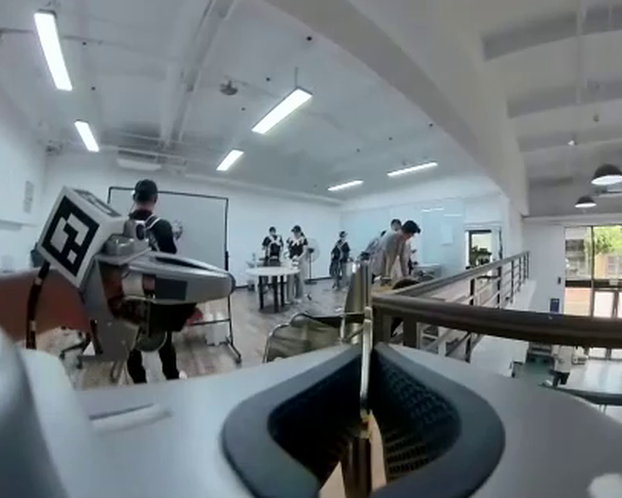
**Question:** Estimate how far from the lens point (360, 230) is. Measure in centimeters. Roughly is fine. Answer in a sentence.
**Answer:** The camera sees point (360, 230) at a depth of 637 centimeters.

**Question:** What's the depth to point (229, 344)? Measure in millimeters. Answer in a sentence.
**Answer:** Along the camera's viewing axis, point (229, 344) is 2794 millimeters out.

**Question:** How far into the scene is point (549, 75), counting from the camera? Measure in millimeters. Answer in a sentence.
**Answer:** Point (549, 75) lies at roughly 1630 millimeters from the camera.

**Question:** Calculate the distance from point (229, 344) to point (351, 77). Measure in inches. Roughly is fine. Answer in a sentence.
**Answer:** The direct distance between point (229, 344) and point (351, 77) works out to 158 inches.

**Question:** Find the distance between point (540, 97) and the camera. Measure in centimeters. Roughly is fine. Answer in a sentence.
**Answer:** Point (540, 97) is at a depth of 211 centimeters.

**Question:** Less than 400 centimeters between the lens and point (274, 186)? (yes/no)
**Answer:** No

